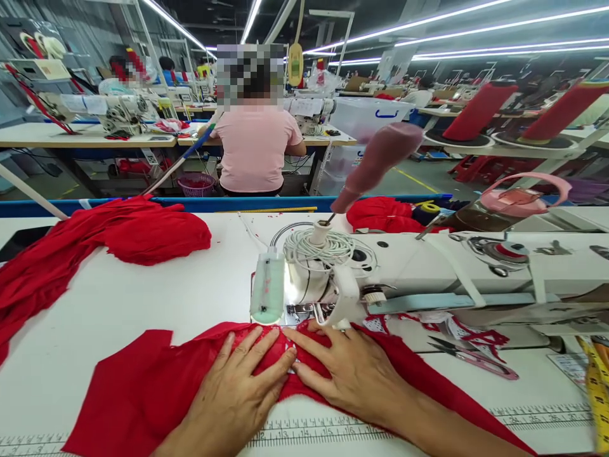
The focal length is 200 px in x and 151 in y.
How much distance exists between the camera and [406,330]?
362 mm

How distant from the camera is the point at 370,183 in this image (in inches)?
4.62

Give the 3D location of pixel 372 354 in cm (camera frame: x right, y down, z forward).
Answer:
(8.2, 20.9, 26.8)

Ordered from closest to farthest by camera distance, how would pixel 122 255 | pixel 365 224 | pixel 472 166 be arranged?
pixel 122 255, pixel 365 224, pixel 472 166

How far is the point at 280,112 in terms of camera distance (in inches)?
33.22

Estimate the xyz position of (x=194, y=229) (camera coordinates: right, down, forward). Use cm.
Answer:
(-22.7, 0.3, 38.0)

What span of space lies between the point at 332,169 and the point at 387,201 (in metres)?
1.314

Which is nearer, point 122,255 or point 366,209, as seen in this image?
point 122,255

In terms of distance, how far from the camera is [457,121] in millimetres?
429

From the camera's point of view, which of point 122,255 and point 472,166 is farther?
point 472,166

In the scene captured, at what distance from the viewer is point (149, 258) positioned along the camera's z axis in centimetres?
34.6

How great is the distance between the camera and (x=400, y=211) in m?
0.498

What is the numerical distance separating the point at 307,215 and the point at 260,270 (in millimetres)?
418

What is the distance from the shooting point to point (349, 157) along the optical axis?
1631 mm

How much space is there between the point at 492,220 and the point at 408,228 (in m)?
0.250

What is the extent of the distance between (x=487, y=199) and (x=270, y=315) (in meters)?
0.548

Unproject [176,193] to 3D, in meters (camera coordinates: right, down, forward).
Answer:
(-1.114, -0.415, 1.587)

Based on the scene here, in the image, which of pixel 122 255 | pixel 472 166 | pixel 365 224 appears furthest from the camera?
pixel 472 166

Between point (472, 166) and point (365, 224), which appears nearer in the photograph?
point (365, 224)

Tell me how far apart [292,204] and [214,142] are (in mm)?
662

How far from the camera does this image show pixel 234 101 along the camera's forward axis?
1.233 meters

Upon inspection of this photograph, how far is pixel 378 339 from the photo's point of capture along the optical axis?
309 mm

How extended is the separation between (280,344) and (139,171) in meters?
1.904
